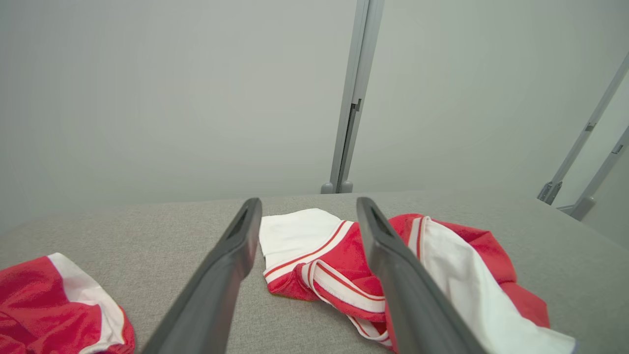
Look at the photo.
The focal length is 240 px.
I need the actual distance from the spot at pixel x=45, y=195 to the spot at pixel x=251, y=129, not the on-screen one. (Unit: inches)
21.3 inches
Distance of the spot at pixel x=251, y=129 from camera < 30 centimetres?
No
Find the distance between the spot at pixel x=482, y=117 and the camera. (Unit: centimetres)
80.6 centimetres
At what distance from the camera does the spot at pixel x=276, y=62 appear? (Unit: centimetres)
57.0 centimetres
